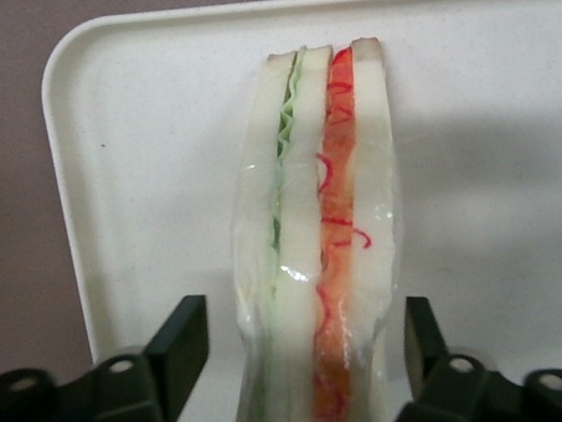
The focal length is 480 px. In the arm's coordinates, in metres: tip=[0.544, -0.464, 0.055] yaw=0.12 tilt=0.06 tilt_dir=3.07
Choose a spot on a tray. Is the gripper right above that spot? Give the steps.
Tray: pixel (541, 168)
Where the gripper would land: (308, 314)
Error right in the picture ~ 0.095 m
Error up in the picture ~ 0.041 m
Picture right, in the arm's axes = (cos(yaw), sin(yaw)) = (cos(0.12), sin(0.12)) = (0.993, 0.120)
Picture up, in the arm's axes = (-sin(yaw), cos(yaw)) = (-0.120, 0.993)
Move = error right * picture right + error up * picture up = 0.095 * (0.993, 0.120) + 0.041 * (-0.120, 0.993) = (0.089, 0.052) m
New position = tip + move = (0.544, -0.464) + (0.089, 0.052) = (0.633, -0.412) m
Length of the move = sqrt(0.089**2 + 0.052**2) = 0.103 m
Lined up (within 0.02 m)? 0.103 >= 0.02, so no
